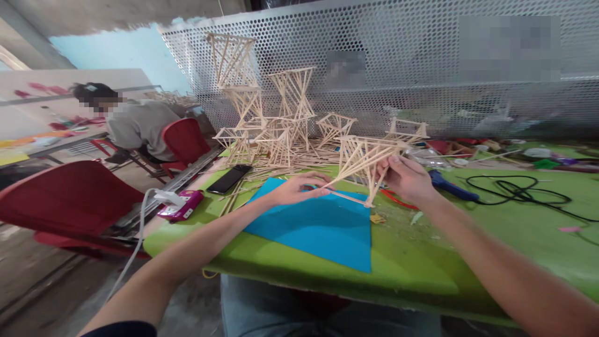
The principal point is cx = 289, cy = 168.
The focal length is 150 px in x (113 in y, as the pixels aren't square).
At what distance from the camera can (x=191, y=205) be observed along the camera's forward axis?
382 mm

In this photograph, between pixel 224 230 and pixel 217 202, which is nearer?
pixel 224 230

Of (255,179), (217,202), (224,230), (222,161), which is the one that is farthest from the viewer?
(222,161)

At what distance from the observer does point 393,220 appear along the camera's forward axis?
1.082 ft

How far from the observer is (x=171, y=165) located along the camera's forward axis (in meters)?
1.416

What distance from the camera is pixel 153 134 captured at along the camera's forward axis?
44.38 inches

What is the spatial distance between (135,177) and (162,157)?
3.643ft

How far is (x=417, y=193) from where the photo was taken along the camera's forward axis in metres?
0.248

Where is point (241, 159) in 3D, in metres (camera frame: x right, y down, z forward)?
(-0.185, -0.046, 0.567)

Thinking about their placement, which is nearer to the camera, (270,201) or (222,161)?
(270,201)

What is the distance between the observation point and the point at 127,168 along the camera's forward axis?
6.442ft

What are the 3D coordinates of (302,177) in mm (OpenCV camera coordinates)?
(29, 25, 333)

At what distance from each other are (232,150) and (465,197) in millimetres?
693

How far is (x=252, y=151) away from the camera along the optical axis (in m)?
0.640

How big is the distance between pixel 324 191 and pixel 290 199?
7.3 centimetres

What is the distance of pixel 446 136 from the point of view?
61.5cm

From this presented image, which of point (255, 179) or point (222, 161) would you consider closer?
point (255, 179)

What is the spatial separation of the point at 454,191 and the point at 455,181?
0.259ft

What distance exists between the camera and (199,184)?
0.486 m

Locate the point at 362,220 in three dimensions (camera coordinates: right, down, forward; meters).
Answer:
(0.164, 0.154, 0.330)

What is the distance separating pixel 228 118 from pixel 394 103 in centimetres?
98.1

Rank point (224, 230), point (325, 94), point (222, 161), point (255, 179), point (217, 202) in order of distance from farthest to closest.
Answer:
point (325, 94)
point (222, 161)
point (255, 179)
point (217, 202)
point (224, 230)

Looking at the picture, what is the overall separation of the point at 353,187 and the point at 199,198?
17.37 inches
